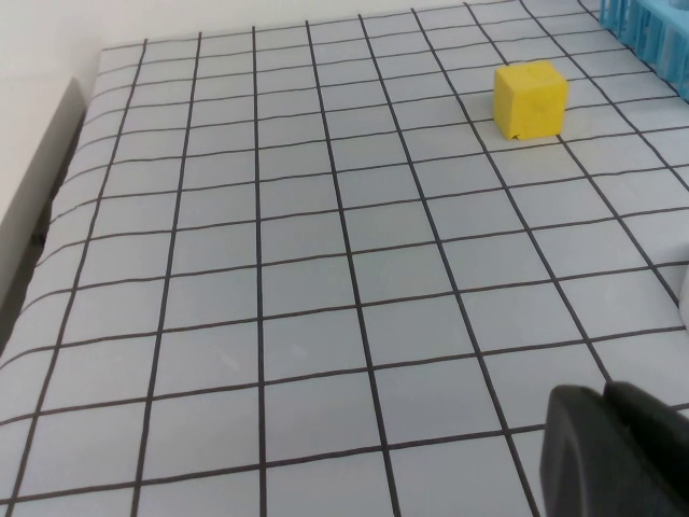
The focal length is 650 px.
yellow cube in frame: Yep
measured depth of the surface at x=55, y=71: 0.654 m
